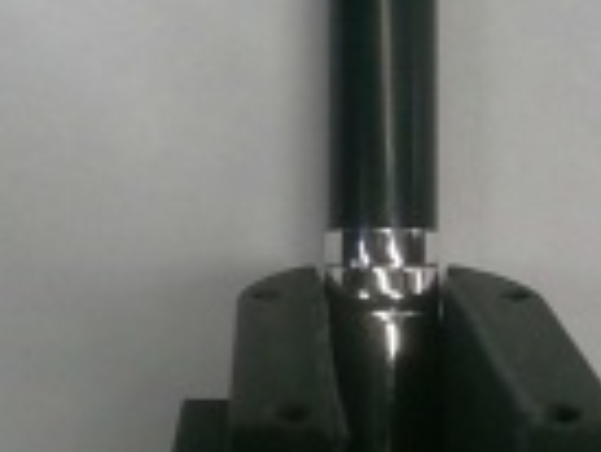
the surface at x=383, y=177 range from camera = 89 mm
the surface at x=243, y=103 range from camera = 113 mm
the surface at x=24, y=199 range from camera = 113 mm
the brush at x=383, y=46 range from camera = 89 mm
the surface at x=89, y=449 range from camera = 111 mm
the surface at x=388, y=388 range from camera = 86 mm
